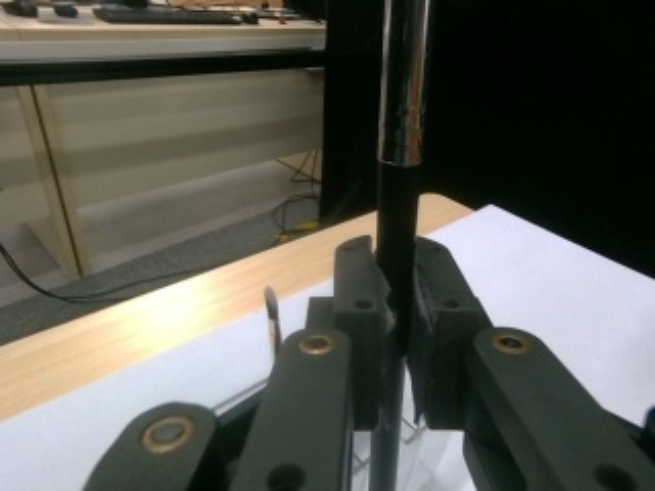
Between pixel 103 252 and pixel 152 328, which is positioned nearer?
pixel 152 328

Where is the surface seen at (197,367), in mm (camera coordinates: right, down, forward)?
(-98, 92, 340)

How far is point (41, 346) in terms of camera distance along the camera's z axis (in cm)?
37.4

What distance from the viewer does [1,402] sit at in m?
0.328

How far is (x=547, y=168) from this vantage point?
1.038 metres

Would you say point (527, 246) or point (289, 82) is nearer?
point (527, 246)

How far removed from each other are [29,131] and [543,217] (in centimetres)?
132.2

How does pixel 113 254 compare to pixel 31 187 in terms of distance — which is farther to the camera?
pixel 113 254

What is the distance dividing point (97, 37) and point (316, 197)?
1.172 metres

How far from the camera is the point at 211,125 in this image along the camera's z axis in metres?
1.522

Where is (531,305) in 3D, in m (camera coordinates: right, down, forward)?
(0.206, 0.061, 0.440)

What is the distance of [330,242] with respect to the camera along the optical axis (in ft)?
1.802

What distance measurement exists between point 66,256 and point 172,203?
1.600 ft

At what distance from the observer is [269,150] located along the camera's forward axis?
175.2cm

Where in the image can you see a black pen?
(400,205)

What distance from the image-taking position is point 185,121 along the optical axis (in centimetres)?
144.5

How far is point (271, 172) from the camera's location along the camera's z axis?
212.7 centimetres

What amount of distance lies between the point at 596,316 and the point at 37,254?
1.621 meters
